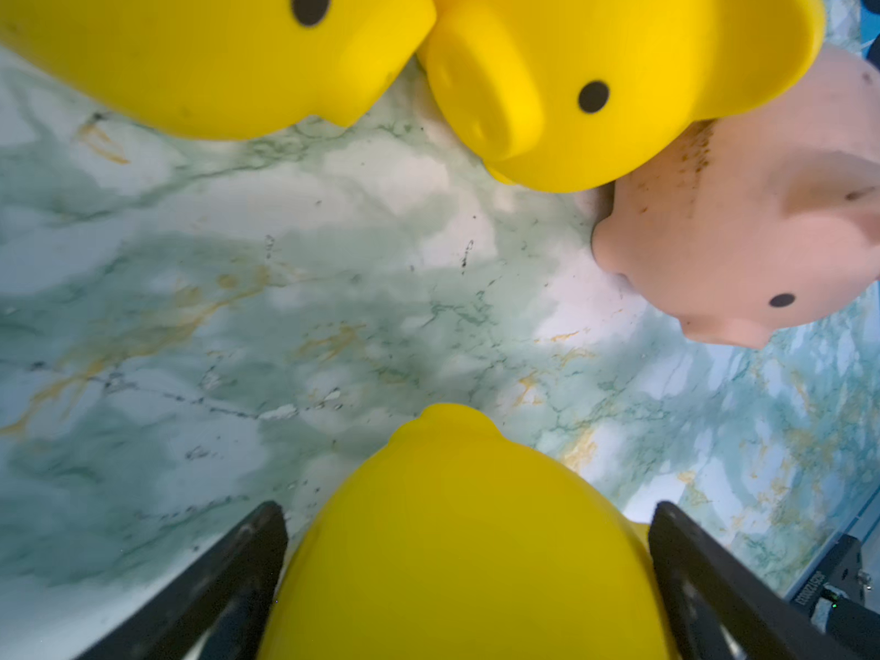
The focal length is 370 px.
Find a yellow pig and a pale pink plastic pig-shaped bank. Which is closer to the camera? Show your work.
Yellow pig: pixel (568, 86), depth ≈ 9.5 cm
Pale pink plastic pig-shaped bank: pixel (770, 213), depth ≈ 12.6 cm
Comparison: 9.5 < 12.6
Closer to the camera: yellow pig
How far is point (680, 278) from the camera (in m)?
0.155
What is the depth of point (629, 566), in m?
0.079
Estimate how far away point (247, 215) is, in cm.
11.4
